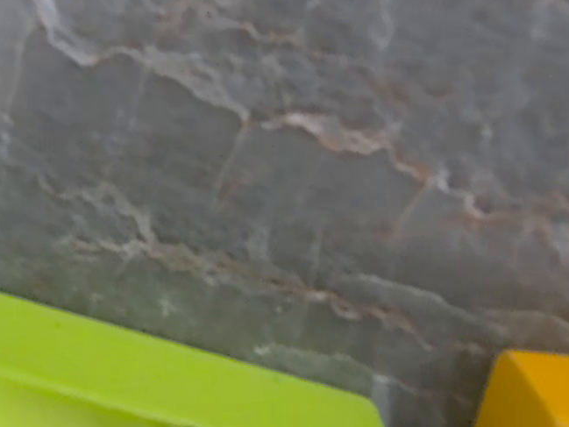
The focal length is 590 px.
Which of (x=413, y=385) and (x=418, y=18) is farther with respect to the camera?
(x=413, y=385)

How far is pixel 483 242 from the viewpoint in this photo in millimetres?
85

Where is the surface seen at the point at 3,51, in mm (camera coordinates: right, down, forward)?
(-33, -18, 63)

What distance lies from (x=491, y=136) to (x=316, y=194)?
21mm

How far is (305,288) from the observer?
0.274 ft

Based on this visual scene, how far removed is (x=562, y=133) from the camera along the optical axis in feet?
0.26

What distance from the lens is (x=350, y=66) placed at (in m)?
0.07

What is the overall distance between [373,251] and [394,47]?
2.5 cm

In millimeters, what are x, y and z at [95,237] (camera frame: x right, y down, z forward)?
(-25, 3, 75)

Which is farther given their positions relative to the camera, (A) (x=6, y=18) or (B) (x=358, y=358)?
(B) (x=358, y=358)

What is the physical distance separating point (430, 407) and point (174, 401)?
0.133ft

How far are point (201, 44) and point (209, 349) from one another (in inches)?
1.62

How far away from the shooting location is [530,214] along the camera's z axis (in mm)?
84

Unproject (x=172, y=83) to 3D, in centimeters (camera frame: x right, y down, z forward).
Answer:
(-1.4, -1.5, 6.9)

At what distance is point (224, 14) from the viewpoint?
66 mm

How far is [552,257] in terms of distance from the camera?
87 mm

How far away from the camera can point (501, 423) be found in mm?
92

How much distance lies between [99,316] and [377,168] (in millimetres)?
42

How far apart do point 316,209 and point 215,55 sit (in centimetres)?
2.3

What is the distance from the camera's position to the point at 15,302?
7.6 cm
